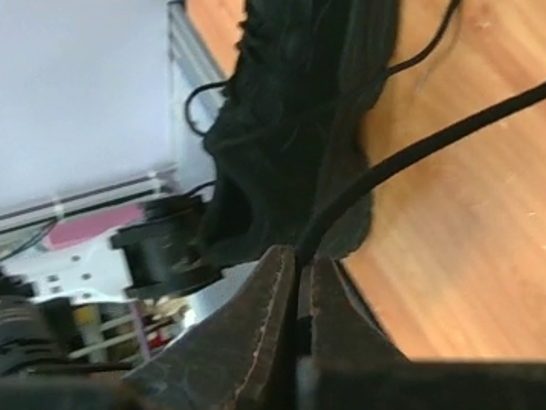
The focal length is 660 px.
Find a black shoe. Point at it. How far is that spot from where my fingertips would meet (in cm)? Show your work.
Where the fingertips would meet: pixel (300, 262), depth ≈ 14.9 cm
Black shoe: pixel (282, 141), depth ≈ 41.2 cm
Ahead = object depth - fingertip depth = 41.2 - 14.9 = 26.3 cm
Right of the fingertips ≈ -2.2 cm
Down from the fingertips ≈ -4.4 cm
Straight-line distance = √(ahead² + right² + down²) = √(26.3² + (-2.2)² + (-4.4)²) = 26.8 cm
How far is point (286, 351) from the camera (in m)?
0.09
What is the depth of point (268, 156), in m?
0.42
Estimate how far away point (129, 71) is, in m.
0.83
